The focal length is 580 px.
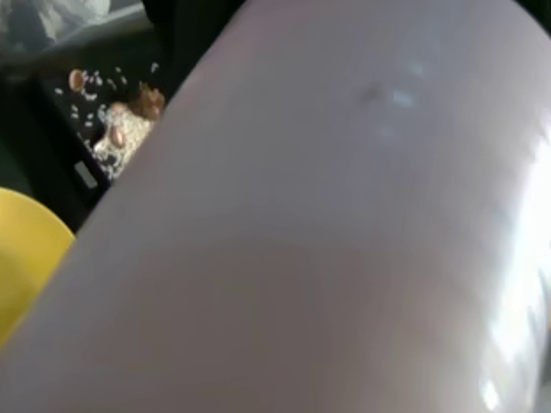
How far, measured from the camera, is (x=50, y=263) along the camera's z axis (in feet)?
1.389

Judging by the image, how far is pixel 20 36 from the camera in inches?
19.12

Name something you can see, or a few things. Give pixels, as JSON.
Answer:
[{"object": "pink cup", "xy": [332, 246]}]

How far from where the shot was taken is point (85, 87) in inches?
21.91

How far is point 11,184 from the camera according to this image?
0.456m

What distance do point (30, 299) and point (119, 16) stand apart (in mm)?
302

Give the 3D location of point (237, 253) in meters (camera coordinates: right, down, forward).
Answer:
(-0.004, 0.005, 0.068)

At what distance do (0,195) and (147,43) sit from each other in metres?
0.304

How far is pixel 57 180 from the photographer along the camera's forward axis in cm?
48.4

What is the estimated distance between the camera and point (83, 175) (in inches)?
19.27

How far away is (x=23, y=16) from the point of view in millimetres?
494

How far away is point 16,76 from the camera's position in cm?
48.1

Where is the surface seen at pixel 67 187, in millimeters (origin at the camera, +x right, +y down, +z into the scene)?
(-162, -14, 487)
